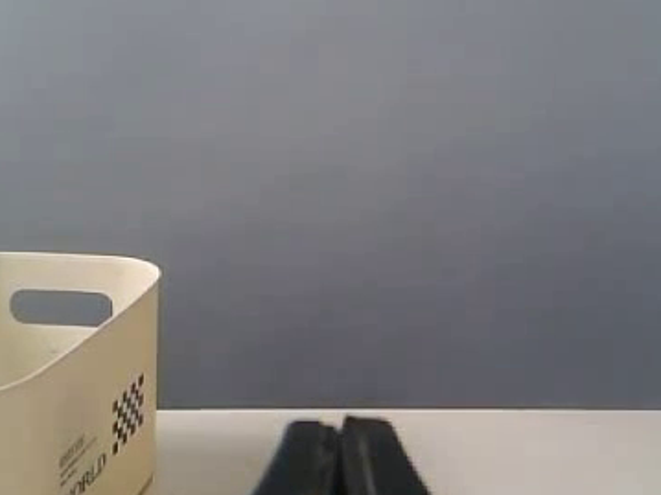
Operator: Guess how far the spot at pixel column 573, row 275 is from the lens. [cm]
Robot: 94.2
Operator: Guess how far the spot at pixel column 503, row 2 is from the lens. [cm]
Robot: 86.8
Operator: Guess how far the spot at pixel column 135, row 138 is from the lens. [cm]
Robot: 92.8
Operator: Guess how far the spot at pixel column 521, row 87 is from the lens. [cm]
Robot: 89.0
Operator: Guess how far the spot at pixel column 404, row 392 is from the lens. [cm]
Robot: 98.9
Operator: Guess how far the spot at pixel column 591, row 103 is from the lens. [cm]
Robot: 89.1
